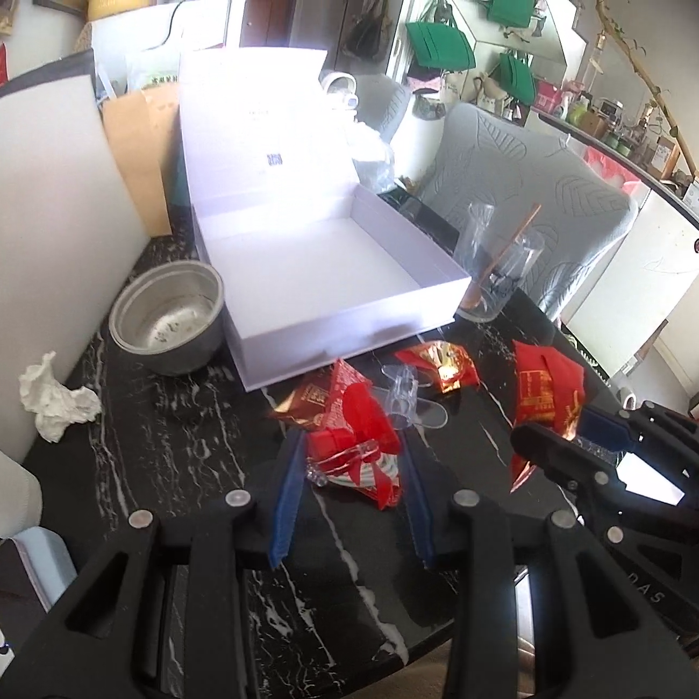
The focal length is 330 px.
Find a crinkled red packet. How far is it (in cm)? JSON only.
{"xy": [443, 360], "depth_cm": 26.5}
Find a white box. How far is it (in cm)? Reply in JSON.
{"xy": [326, 275], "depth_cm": 35.1}
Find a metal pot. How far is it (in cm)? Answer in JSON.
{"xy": [165, 319], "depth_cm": 26.8}
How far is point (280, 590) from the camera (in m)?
0.16
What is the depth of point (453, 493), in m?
0.08
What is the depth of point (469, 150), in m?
0.56
